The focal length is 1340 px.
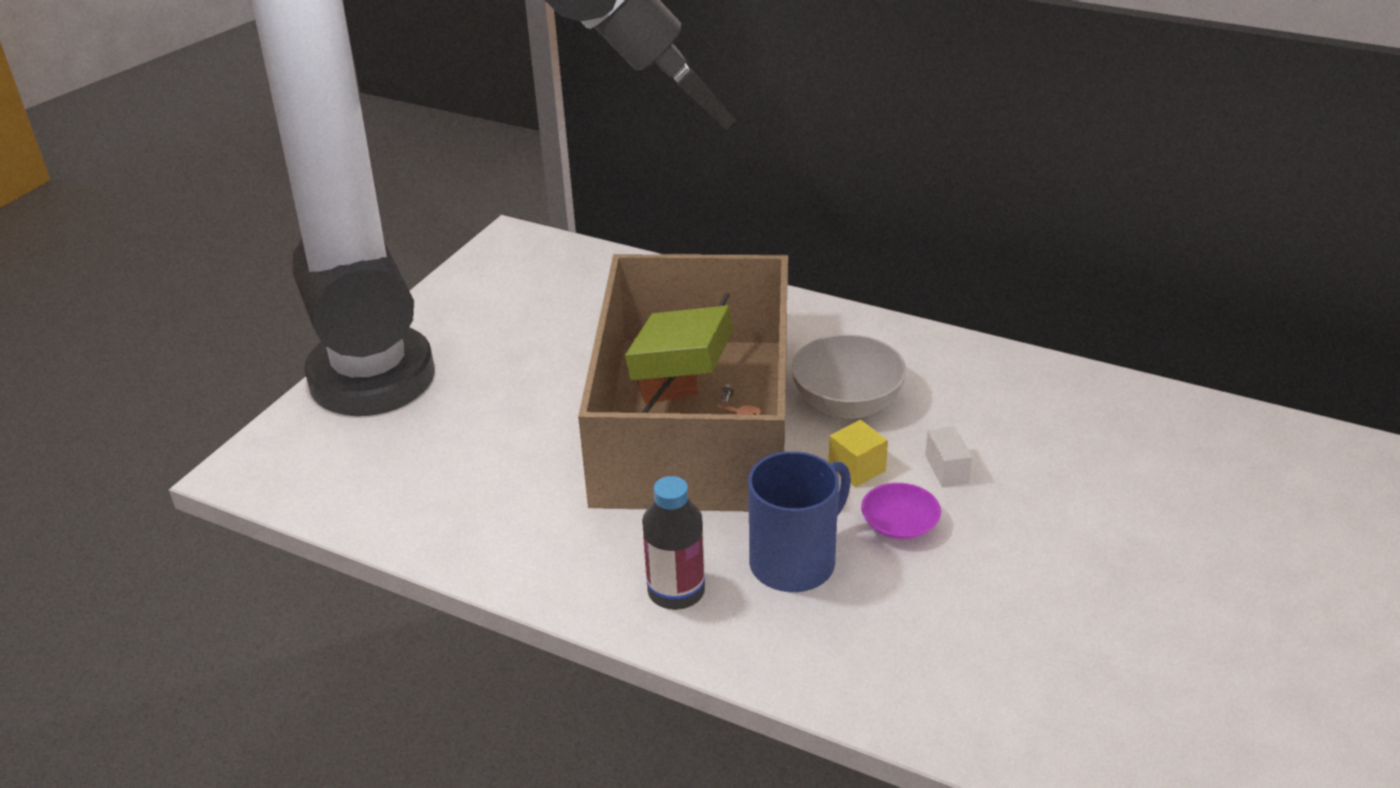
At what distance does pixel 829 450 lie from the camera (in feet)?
4.581

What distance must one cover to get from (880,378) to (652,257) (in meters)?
0.293

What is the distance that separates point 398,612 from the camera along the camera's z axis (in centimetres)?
246.1

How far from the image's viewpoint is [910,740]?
1128 millimetres

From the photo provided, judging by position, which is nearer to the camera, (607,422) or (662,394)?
(607,422)

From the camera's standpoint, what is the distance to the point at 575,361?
5.165 feet

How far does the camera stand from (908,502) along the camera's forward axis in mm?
1354

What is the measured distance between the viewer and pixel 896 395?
145.7 cm

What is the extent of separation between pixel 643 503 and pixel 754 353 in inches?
11.44

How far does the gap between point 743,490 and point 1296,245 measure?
2.435 ft

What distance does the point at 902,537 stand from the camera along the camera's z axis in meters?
1.299

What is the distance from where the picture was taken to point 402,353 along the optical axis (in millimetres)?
1529

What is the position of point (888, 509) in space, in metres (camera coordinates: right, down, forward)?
(0.190, 0.117, 1.350)

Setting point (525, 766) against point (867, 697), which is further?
point (525, 766)

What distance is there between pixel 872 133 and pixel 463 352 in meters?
0.601

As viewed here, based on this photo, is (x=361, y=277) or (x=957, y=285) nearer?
(x=361, y=277)

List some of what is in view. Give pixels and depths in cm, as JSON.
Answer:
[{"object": "key", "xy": [741, 410], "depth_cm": 148.1}, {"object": "mug", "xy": [795, 534], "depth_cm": 122.2}]

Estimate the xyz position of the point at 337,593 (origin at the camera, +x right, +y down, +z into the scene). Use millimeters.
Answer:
(-679, 373, 2504)
